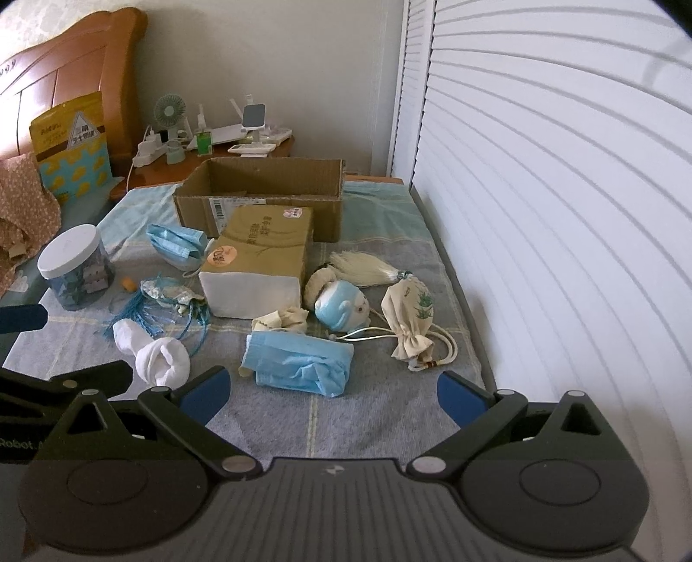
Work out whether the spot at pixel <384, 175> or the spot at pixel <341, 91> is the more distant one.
the spot at pixel <384, 175>
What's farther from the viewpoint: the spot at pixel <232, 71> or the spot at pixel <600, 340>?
the spot at pixel <232, 71>
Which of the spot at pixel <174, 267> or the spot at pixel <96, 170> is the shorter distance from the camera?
the spot at pixel <174, 267>
